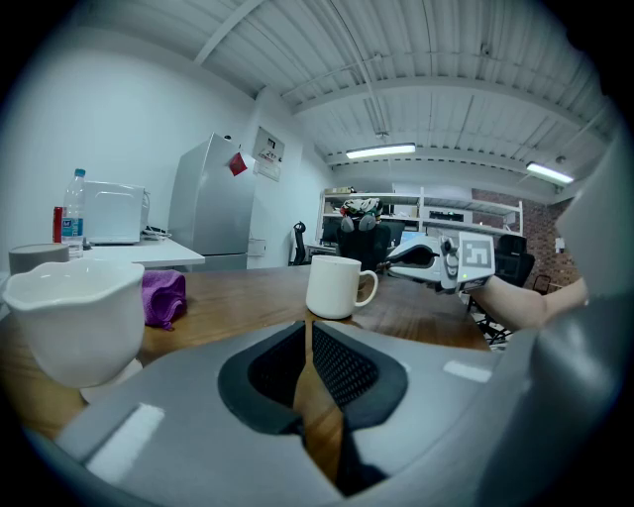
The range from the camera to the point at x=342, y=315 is 0.2 m.
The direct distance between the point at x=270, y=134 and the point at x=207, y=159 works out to 1.2 m.
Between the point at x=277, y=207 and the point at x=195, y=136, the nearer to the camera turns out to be the point at x=195, y=136.
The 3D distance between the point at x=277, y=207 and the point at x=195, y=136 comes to 1.3 m.
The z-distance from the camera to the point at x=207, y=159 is 0.8 m.
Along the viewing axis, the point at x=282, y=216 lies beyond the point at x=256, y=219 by 0.4 m.
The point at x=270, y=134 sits 1.6 m from the camera.
